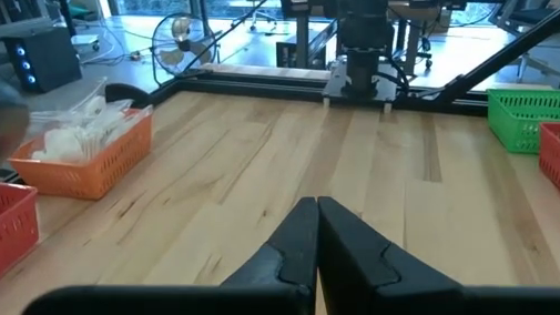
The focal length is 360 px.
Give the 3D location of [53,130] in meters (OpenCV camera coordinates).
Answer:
(-0.262, -0.032, 0.418)

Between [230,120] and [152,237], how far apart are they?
0.286 metres

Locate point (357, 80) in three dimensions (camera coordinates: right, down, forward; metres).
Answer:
(0.137, -0.136, 0.628)

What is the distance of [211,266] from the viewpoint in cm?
33.4

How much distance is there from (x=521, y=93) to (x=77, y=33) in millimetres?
5107

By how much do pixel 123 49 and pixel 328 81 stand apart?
4.148 metres

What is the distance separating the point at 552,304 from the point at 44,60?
3.909 m

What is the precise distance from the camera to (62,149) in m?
0.414

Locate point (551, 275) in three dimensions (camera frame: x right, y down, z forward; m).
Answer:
(0.238, 0.104, 0.308)

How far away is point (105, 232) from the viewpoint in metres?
0.378

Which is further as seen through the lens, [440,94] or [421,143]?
[440,94]

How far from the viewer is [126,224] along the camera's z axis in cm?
38.8

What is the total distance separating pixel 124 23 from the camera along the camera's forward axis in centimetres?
474.9

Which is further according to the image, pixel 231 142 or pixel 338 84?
pixel 338 84

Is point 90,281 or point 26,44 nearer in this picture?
point 90,281

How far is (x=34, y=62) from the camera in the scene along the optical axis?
10.224ft

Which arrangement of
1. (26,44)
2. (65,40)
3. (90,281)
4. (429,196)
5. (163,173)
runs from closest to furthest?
(90,281), (429,196), (163,173), (26,44), (65,40)

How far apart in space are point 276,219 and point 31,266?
0.777 feet

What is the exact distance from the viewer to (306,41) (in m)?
1.984

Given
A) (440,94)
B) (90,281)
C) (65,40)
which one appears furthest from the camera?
(65,40)

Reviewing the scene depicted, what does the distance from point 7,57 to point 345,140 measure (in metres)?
3.873

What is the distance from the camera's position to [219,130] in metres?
0.583

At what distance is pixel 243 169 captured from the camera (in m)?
0.479
